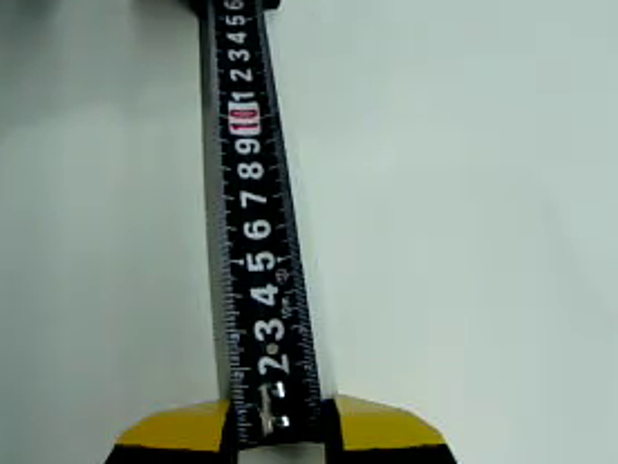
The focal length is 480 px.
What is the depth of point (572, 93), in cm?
17.5
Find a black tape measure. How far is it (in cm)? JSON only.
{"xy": [265, 332], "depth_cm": 12.4}
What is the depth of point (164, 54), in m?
0.19
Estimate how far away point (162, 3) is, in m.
0.20
